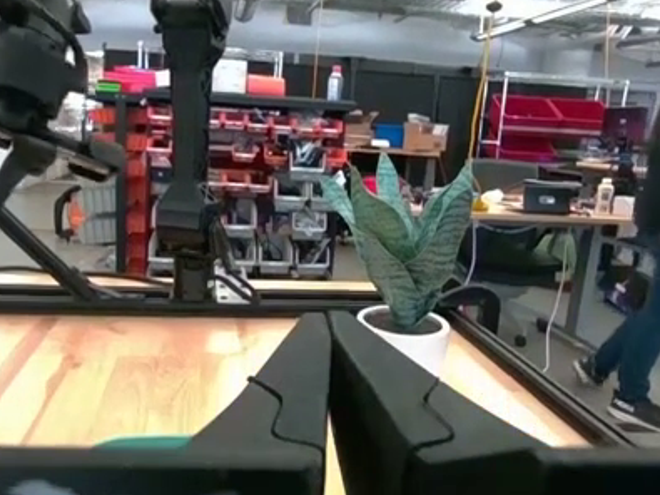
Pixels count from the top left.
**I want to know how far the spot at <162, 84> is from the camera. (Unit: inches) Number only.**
93.6

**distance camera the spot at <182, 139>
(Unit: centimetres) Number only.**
69.2

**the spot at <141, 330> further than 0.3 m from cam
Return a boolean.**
True

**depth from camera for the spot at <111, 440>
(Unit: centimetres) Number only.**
43.2

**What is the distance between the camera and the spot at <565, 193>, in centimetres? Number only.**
262.6

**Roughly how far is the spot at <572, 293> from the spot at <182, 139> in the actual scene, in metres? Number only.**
2.933

